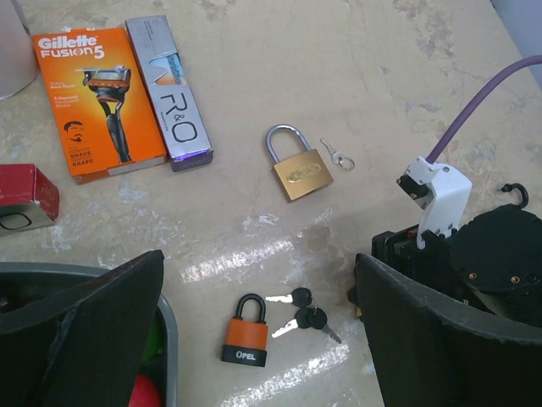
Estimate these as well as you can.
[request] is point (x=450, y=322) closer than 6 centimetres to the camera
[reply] No
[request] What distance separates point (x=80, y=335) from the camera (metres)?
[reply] About 0.08 metres
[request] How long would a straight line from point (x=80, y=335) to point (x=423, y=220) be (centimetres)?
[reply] About 27 centimetres
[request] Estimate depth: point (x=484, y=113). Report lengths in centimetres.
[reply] About 57 centimetres
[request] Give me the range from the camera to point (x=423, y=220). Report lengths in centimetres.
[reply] About 29 centimetres
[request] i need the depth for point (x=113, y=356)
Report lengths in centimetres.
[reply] About 10 centimetres
